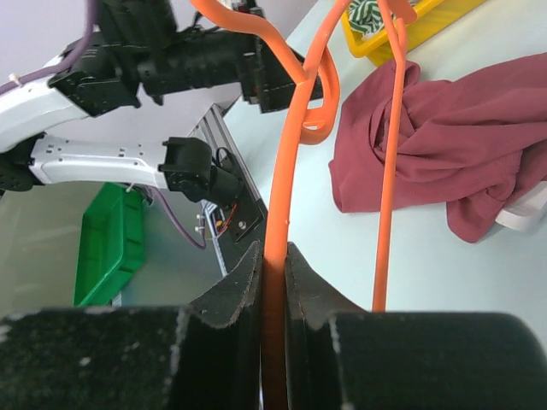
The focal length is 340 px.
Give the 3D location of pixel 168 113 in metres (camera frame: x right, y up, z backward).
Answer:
(-0.262, 0.227, -0.803)

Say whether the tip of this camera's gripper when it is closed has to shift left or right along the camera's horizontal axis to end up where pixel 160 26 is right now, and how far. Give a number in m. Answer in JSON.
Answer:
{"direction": "left", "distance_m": 0.110}

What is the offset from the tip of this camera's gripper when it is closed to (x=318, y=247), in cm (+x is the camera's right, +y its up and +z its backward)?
(5.7, -3.8, -30.4)

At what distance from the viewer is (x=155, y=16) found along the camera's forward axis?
0.30m

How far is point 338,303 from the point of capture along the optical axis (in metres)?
0.08

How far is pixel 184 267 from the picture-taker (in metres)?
0.67

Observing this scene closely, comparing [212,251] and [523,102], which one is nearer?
[523,102]

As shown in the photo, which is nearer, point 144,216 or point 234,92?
point 234,92

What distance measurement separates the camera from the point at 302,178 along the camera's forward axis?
52.1 centimetres

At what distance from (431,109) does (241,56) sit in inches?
8.34

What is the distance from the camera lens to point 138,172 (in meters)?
0.51

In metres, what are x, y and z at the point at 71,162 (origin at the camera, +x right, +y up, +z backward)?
(-0.302, 0.065, -0.486)

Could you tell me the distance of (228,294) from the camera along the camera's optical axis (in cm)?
8.6

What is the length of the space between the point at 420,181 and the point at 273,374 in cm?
27.6

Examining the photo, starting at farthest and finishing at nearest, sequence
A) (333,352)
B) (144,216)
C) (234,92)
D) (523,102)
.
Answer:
(144,216) > (234,92) > (523,102) > (333,352)

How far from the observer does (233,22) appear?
0.13 metres

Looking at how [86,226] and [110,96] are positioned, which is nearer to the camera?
[110,96]

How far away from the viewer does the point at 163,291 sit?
27.02 inches

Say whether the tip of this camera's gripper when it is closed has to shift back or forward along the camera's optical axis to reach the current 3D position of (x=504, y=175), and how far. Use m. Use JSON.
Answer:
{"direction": "forward", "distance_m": 0.126}

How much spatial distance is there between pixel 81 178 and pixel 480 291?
541mm

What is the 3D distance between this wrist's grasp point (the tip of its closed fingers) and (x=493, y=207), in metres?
0.23

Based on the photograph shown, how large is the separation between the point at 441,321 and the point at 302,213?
1.523 ft

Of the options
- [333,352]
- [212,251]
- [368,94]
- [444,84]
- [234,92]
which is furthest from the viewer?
[234,92]

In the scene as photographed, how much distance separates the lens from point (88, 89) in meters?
0.36

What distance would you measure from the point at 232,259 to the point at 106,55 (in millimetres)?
347

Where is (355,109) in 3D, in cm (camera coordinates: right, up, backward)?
(10.5, 13.0, -44.4)

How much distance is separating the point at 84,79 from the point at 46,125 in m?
0.10
